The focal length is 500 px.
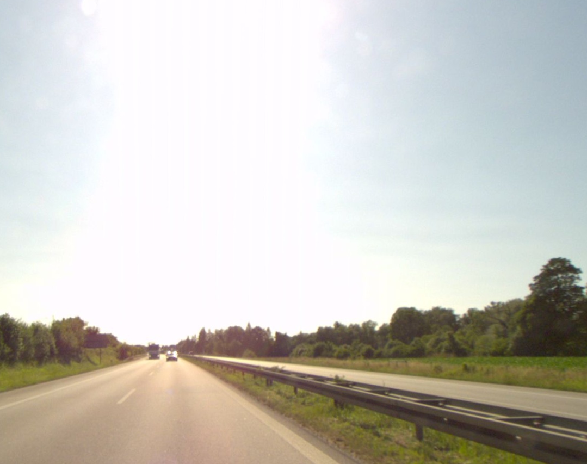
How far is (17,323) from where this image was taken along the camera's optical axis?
32.9 m

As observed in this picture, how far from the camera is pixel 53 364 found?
40.5 metres

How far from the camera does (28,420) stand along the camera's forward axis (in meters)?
10.6

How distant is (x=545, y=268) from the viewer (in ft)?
305

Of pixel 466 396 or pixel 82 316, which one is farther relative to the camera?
pixel 82 316

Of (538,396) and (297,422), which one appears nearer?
(297,422)

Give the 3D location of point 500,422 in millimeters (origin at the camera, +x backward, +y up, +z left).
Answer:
(-11594, -4247, -4375)

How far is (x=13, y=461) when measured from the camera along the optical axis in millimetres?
6436

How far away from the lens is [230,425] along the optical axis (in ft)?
32.9

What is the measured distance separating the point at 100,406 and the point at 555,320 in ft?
284

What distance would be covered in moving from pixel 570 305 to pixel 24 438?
308 ft

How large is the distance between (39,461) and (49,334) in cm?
4117

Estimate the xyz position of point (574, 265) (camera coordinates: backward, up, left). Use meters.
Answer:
(-92.06, -6.83, -42.10)

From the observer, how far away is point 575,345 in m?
89.1

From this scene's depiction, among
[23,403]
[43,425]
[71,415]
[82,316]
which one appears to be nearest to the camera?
[43,425]

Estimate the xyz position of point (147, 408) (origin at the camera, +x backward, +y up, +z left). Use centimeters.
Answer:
(-1291, -490, 415)

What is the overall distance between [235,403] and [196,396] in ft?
9.67

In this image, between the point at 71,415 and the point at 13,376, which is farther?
the point at 13,376

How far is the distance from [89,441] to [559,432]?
358 inches

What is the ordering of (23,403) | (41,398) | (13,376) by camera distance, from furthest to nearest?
(13,376), (41,398), (23,403)

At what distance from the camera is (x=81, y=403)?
1428cm

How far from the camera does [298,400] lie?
47.2ft

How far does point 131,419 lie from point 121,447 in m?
3.48
